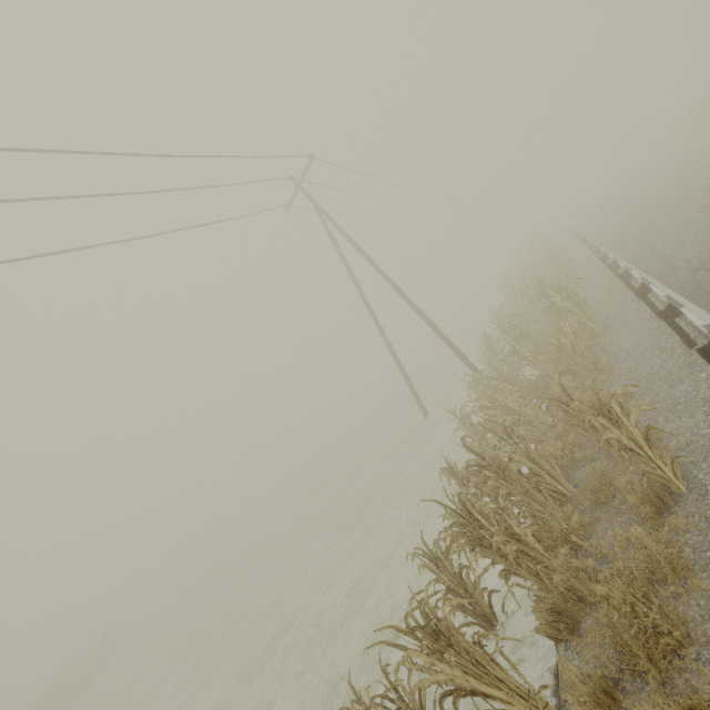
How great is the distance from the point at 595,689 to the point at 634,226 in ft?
61.6

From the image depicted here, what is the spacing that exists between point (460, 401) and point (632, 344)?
31.1ft

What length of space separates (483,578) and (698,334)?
20.3 ft

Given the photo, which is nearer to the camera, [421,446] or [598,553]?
[598,553]

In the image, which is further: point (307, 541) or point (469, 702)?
point (307, 541)

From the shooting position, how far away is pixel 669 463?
4305 mm

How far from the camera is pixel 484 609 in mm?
5109

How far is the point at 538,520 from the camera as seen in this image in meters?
5.49

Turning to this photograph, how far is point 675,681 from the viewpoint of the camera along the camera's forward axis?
309 cm

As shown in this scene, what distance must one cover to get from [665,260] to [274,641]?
658 inches

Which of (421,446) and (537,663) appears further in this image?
(421,446)

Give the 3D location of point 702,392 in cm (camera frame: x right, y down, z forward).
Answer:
(542, 58, 553)

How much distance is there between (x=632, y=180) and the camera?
2878cm

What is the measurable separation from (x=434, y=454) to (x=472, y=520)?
9.92 meters

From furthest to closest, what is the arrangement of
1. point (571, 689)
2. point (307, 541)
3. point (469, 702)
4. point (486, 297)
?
point (486, 297) > point (307, 541) > point (469, 702) > point (571, 689)

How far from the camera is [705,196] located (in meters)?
12.1

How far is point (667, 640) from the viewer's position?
3.04 m

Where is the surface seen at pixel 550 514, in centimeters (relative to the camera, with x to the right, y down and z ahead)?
(303, 246, 549)

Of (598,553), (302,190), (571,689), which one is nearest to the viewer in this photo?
(571,689)

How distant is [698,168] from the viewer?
52.7 feet

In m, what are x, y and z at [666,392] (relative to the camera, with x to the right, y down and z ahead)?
(5.38, 0.64, 6.14)
